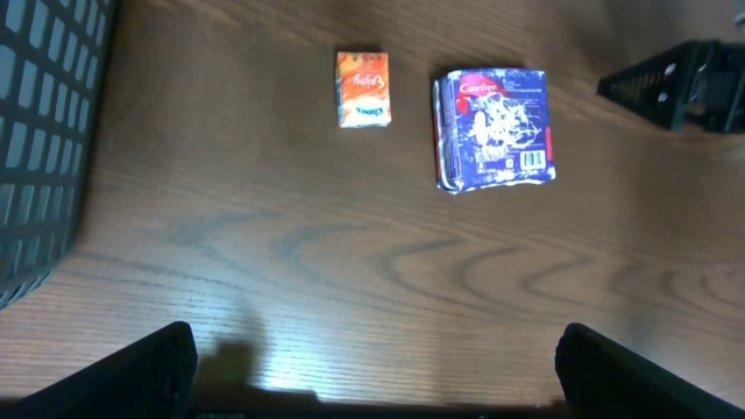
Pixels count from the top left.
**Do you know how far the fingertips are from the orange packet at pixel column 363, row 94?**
0.332 m.

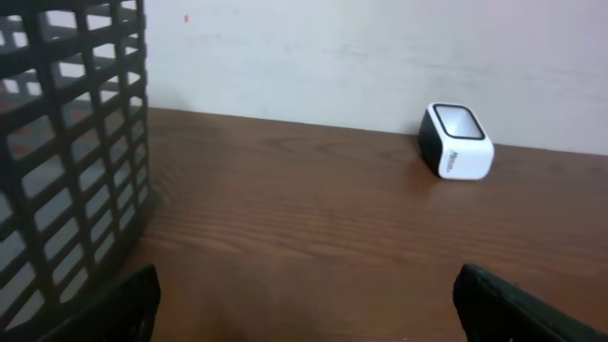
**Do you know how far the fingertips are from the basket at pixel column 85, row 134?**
0.176 m.

